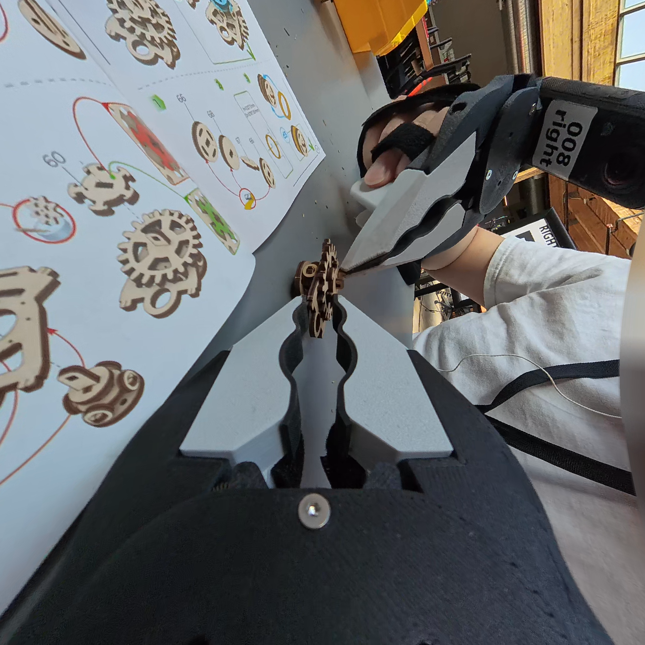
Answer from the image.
the wooden gear assembly near (321, 279)-the yellow bin near (377, 24) closer to camera: the wooden gear assembly
point (601, 401) compared to point (371, 429), nearer: point (371, 429)
viewer distance to point (460, 282): 43.9 cm
d_depth(point (621, 85), point (38, 152)): 449.4 cm
spatial distance the yellow bin near (377, 24) to the wooden gear assembly near (321, 279): 43.6 cm
spatial distance point (167, 164) to point (38, 152): 3.8 cm
point (167, 164) depth from viewpoint: 9.5 cm
